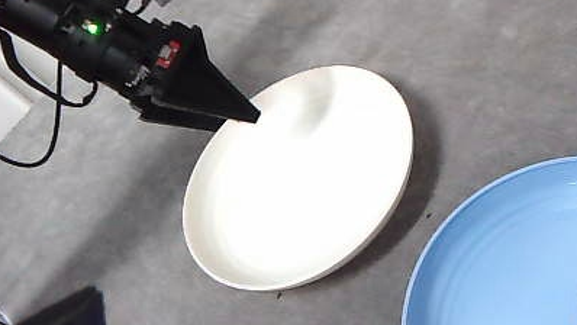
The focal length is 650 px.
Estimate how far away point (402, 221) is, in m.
0.456
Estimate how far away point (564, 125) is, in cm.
44.0
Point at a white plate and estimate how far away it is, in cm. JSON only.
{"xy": [292, 190], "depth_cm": 51.5}
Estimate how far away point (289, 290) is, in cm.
46.5
